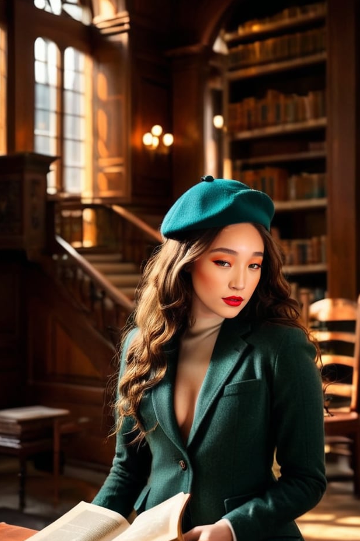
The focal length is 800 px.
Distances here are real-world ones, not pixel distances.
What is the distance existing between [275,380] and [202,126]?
27.6 ft

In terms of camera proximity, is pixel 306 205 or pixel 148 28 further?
pixel 148 28

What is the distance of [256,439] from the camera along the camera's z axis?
165 cm

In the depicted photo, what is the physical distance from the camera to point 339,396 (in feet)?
21.8

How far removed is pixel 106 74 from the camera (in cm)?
956

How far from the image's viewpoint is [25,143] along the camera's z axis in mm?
8282

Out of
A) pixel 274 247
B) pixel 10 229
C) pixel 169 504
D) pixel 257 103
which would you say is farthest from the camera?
pixel 257 103

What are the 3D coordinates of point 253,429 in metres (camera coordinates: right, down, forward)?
(0.15, 0.33, 1.64)

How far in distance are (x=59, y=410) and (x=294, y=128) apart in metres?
4.15

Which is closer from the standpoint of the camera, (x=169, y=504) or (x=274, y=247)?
(x=169, y=504)

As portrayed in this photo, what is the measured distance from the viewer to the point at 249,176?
854 centimetres

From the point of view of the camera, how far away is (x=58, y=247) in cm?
707

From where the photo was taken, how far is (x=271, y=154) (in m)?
8.74

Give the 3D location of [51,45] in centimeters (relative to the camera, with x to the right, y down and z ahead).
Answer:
(-143, -249, 892)

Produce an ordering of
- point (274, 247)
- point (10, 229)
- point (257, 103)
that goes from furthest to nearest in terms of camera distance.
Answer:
point (257, 103)
point (10, 229)
point (274, 247)

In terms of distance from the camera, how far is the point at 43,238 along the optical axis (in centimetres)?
713

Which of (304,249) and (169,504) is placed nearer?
(169,504)

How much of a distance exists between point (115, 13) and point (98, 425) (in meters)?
5.29

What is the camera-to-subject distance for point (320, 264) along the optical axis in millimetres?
7668

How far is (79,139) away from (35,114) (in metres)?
0.87

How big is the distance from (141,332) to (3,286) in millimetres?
5936

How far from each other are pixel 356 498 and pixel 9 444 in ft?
7.55

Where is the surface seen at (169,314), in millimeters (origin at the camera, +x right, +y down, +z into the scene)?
(-25, 102, 1825)
